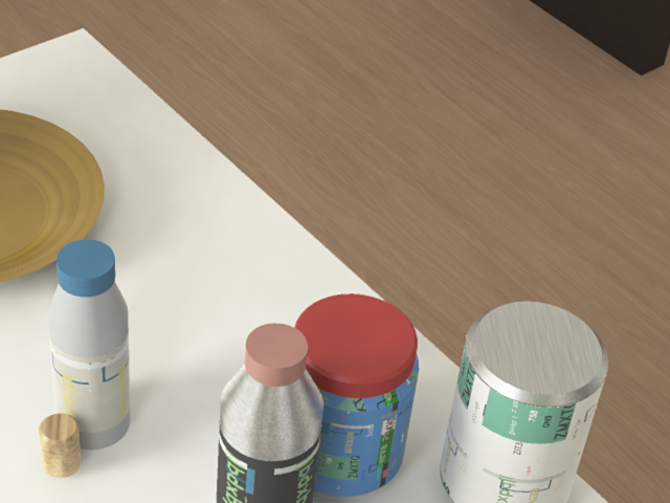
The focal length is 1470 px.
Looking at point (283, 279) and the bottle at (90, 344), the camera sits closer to the bottle at (90, 344).
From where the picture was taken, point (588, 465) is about 183.2 centimetres away.
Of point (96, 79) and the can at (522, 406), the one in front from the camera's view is the can at (522, 406).
